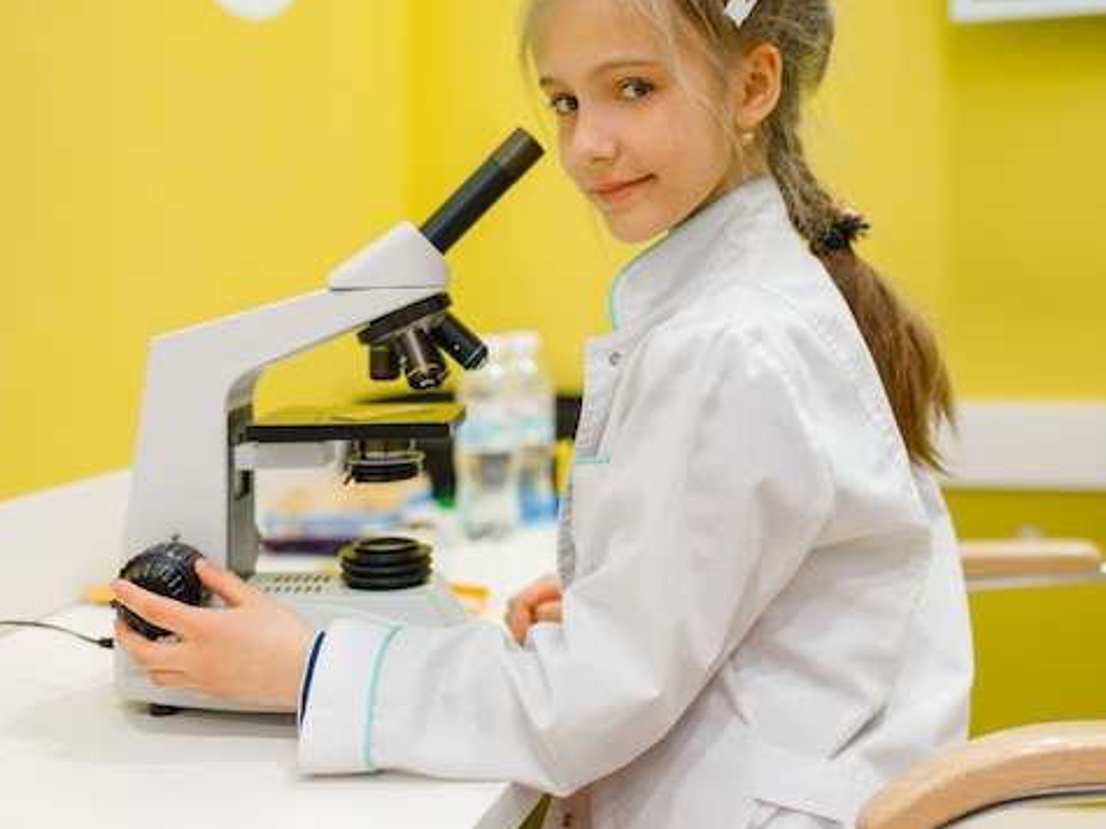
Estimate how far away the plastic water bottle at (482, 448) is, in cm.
160.4
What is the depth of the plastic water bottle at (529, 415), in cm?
168.4
